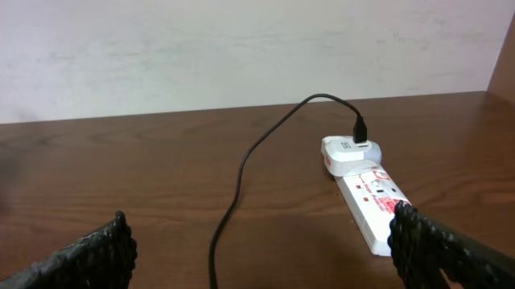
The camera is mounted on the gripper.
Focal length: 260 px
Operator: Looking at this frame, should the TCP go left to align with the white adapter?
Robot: nope
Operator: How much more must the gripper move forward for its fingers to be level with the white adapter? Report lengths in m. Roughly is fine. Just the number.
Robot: 0.18
